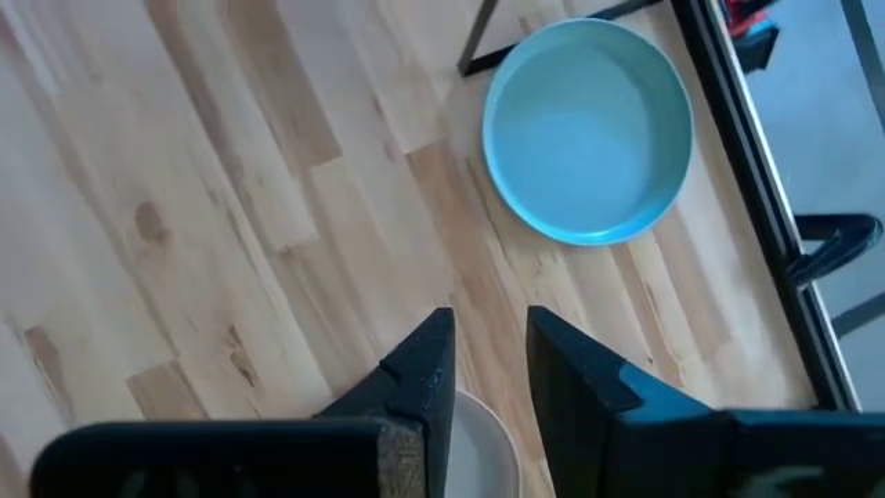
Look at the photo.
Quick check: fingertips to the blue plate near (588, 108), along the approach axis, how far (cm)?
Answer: About 31.1 cm, forward only.
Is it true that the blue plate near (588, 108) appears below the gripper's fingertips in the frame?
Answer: No.
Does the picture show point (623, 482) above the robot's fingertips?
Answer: No.
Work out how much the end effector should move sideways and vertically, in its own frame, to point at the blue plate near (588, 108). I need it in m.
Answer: It's 0.107 m to the right and 0.035 m up in the gripper's frame.
